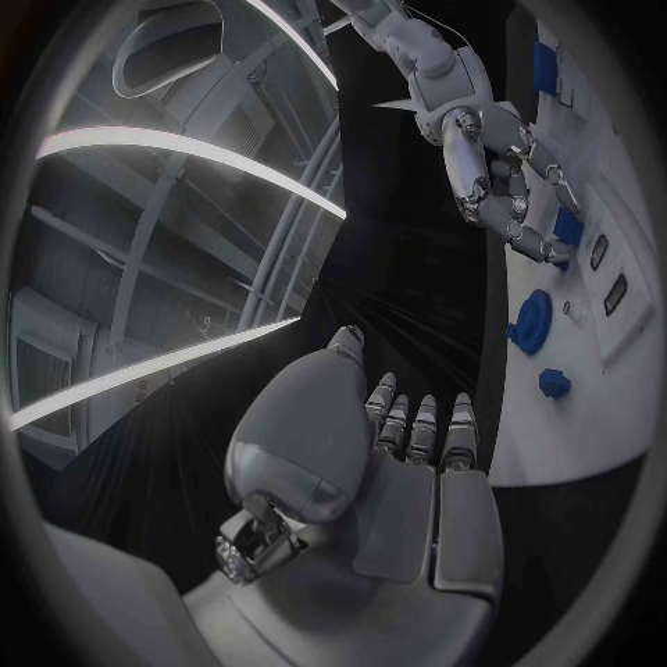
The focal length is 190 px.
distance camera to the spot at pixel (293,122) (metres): 2.19
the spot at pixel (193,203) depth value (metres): 1.49
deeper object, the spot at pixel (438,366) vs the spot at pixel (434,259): spot at pixel (434,259)
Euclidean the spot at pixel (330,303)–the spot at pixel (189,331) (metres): 1.86
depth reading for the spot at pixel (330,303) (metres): 1.26
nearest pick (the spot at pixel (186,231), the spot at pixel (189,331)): spot at pixel (186,231)
